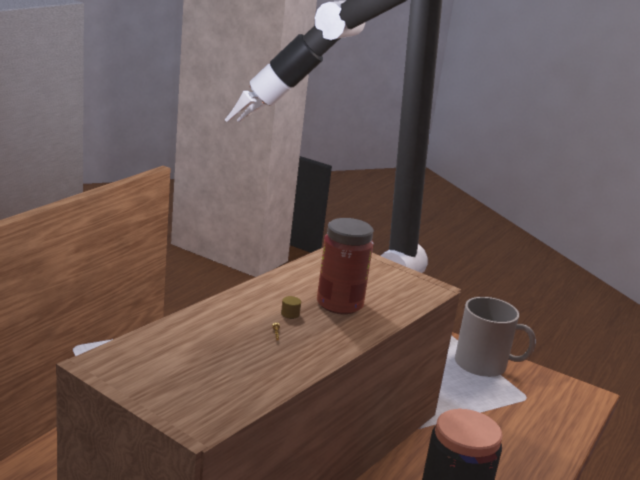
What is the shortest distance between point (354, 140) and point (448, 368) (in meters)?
3.495

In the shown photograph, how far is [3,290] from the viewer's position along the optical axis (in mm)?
1505

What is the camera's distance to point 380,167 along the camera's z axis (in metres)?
5.002

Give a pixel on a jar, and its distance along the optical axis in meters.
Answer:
(463, 447), 1.017 meters

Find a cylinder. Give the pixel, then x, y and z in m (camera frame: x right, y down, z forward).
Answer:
[291,307], at (-0.036, 0.085, 1.090)

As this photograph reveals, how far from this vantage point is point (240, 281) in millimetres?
3491

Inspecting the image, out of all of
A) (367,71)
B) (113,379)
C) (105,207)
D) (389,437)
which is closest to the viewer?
(113,379)

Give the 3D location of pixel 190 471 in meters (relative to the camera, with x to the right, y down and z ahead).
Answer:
(-0.127, 0.227, 0.845)

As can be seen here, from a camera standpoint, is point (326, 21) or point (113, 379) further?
point (326, 21)

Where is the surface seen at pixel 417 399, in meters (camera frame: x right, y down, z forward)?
(0.140, 0.228, 1.232)

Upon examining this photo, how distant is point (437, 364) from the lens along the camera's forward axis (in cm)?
124.8

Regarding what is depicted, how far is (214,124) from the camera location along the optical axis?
3413 mm

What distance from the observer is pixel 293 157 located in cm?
347.7

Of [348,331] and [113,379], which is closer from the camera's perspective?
[113,379]

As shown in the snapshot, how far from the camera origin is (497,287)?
372.1 cm

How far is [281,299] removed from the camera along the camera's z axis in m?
1.142

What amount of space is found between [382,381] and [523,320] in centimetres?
247.0

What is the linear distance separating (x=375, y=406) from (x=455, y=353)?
1.253 ft

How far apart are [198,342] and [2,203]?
2.410 m
